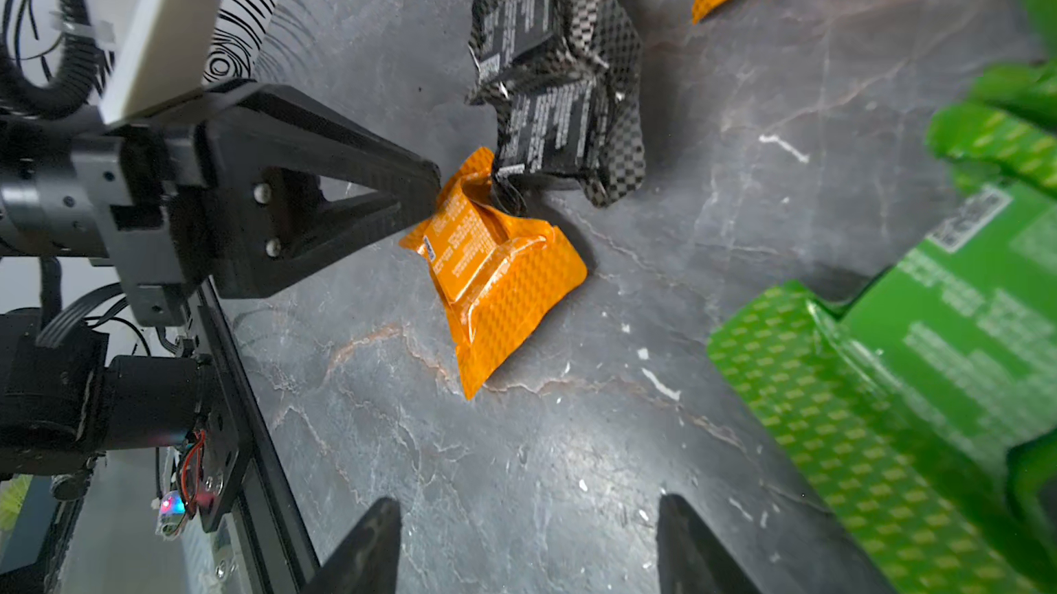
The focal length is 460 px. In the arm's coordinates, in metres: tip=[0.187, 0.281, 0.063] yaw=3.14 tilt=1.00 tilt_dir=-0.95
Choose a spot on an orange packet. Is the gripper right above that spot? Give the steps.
Orange packet: at (504, 262)
Where the gripper would land: (660, 475)
Error right in the image ≈ -0.049 m
Error up in the image ≈ 0.065 m
Image right, in the arm's axes = (cos(yaw), sin(yaw)) = (cos(3.14), sin(3.14)) = (-1.000, 0.002)
Image up, in the arm's axes = (-sin(yaw), cos(yaw)) = (-0.002, -1.000)
Move = error right · image right + error up · image up = -0.049 · (-1.000, 0.002) + 0.065 · (-0.002, -1.000) = (0.049, -0.065) m
New position = tip + move = (0.187, 0.281) + (0.049, -0.065) = (0.236, 0.216) m
Distance to move = √(0.049² + (-0.065)²) = 0.081 m
Lined up (within 0.02 m)? 0.081 ≥ 0.02, so no
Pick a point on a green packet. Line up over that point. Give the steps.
Green packet: at (930, 394)
Where the gripper would land: (660, 475)
Error right in the image ≈ 0.066 m
Error up in the image ≈ 0.022 m
Image right, in the arm's axes = (cos(yaw), sin(yaw)) = (cos(3.14), sin(3.14)) = (-1.000, 0.002)
Image up, in the arm's axes = (-sin(yaw), cos(yaw)) = (-0.002, -1.000)
Move = error right · image right + error up · image up = 0.066 · (-1.000, 0.002) + 0.022 · (-0.002, -1.000) = (-0.066, -0.022) m
New position = tip + move = (0.187, 0.281) + (-0.066, -0.022) = (0.121, 0.259) m
Distance to move = √((-0.066)² + (-0.022)²) = 0.070 m
Lined up to begin with (within 0.02 m)? 0.070 ≥ 0.02, so no
